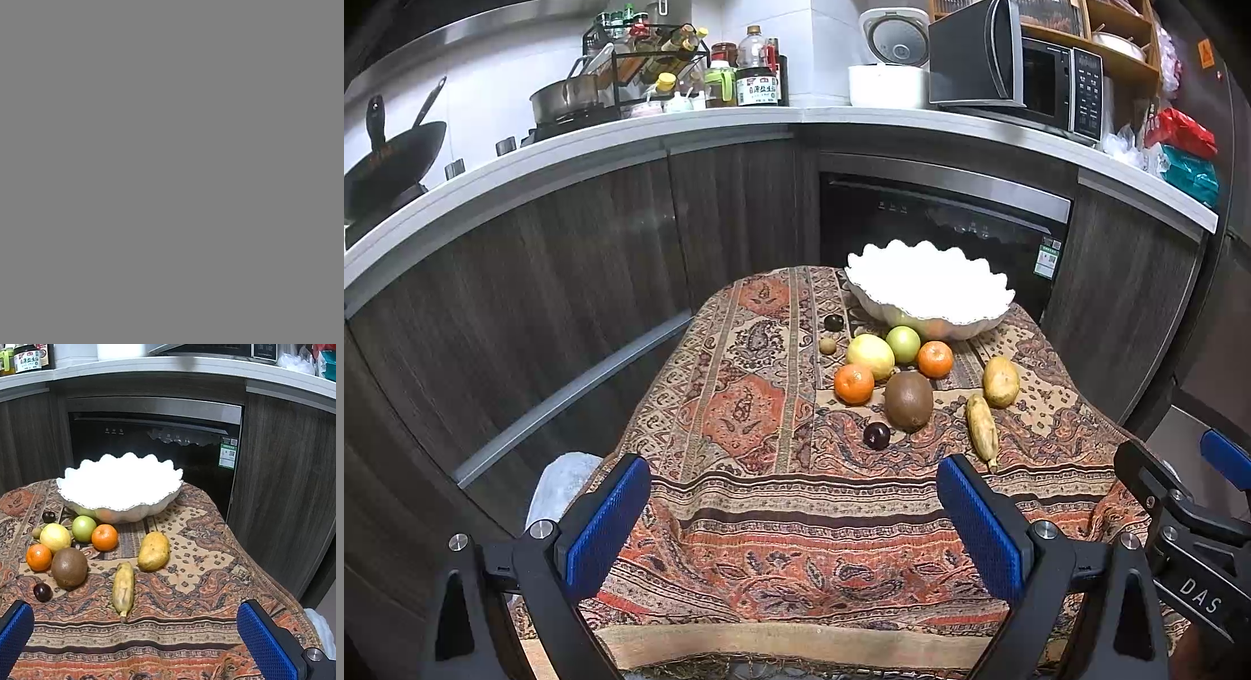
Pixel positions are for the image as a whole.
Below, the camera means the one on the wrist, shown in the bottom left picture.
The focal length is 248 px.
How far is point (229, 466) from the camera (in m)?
0.623
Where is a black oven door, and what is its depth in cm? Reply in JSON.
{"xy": [155, 446], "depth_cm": 70.9}
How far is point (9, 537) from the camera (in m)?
0.480
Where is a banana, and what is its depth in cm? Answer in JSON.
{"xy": [123, 584], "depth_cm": 34.1}
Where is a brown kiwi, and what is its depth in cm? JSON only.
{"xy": [69, 568], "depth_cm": 35.3}
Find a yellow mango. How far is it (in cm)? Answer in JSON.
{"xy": [153, 551], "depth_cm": 38.9}
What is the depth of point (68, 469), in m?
0.590
